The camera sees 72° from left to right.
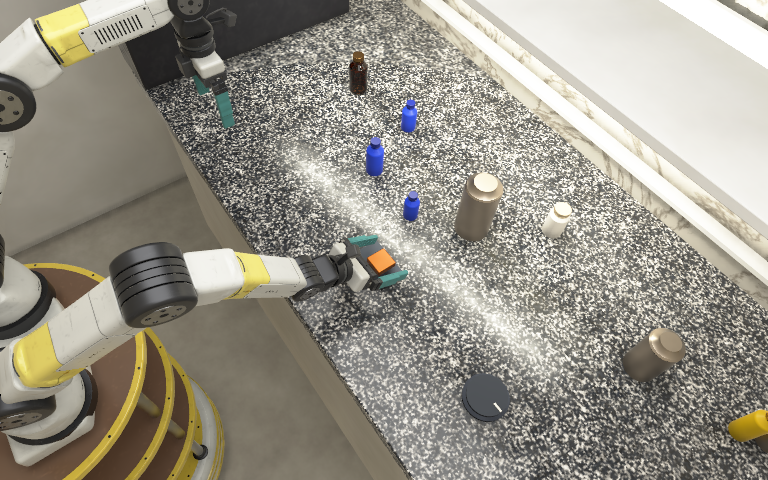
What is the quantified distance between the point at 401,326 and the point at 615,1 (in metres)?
0.798

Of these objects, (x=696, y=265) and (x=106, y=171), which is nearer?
(x=696, y=265)

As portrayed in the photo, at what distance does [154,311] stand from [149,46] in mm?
1077

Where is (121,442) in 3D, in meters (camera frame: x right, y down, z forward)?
(-0.637, 0.491, 1.288)

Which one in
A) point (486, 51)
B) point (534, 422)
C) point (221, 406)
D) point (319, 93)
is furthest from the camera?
point (221, 406)

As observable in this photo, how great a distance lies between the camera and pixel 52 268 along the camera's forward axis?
1.284 meters

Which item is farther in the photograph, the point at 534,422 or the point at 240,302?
the point at 240,302

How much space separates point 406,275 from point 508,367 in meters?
0.311

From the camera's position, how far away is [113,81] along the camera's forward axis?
79.55 inches

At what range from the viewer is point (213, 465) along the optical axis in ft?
5.686

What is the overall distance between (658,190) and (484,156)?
0.489 metres

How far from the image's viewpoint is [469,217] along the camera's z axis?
130.2 centimetres

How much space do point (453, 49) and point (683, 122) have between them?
3.605ft

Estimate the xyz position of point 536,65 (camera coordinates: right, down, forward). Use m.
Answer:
(0.492, -0.563, 1.712)

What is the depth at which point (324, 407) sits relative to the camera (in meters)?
2.017

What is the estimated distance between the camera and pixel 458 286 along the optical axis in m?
1.304

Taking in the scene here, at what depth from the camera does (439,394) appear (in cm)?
115.7

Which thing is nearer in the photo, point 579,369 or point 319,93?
point 579,369

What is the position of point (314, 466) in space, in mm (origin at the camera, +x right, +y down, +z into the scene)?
(-249, 812, 1903)

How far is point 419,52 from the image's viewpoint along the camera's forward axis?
1.782 metres

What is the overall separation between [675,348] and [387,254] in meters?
0.651

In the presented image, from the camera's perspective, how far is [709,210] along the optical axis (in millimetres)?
1446

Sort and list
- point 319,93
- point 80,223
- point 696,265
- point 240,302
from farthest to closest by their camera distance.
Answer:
point 80,223 > point 240,302 > point 319,93 > point 696,265
